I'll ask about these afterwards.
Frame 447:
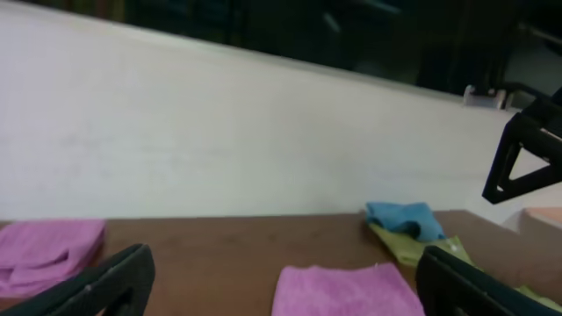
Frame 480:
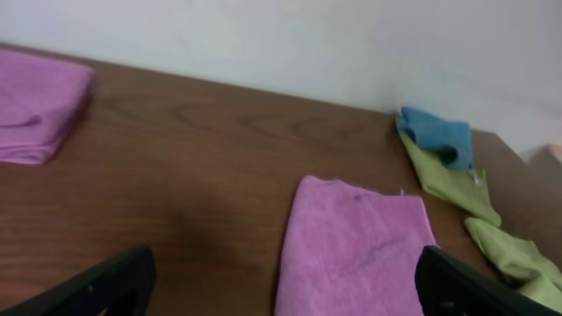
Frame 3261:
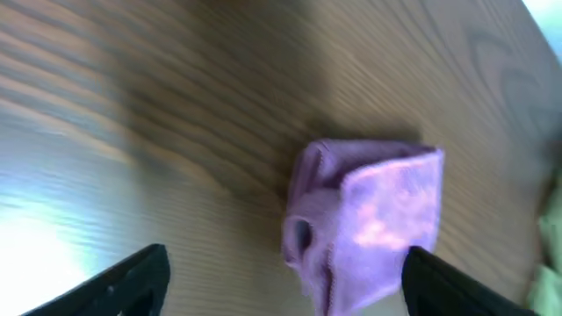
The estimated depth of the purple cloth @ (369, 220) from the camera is 20 cm.
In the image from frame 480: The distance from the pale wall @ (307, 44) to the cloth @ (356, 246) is 37 cm.
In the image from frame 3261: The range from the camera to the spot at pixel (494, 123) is 36 cm.
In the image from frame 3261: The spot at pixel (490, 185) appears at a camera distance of 38 cm.
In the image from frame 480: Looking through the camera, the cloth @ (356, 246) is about 38 cm away.
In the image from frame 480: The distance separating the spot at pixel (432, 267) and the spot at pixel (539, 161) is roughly 133 cm.
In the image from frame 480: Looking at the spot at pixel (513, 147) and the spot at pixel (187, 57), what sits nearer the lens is the spot at pixel (187, 57).
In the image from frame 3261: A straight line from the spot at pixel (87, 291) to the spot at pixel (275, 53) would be 18 cm long.
